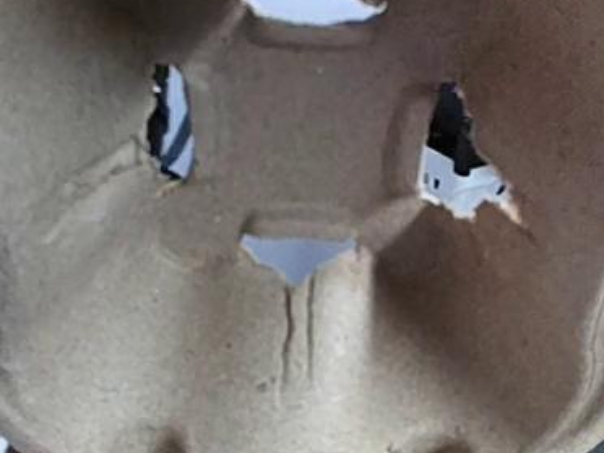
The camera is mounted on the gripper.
- Is the gap between the camera and the surface at (336, 124) smaller than 20 cm? Reply YES or NO.
- YES
- quick q: the surface at (229, 159) under 7 cm from the cam? Reply YES or NO.
- NO
- From this vantage point, how far off is the surface at (166, 435)?
- Approx. 7.9 cm
- What is the distance between the camera and the surface at (533, 444)?
- Approx. 7.3 cm
- Find the depth of the surface at (559, 280).
- Approx. 6.8 cm
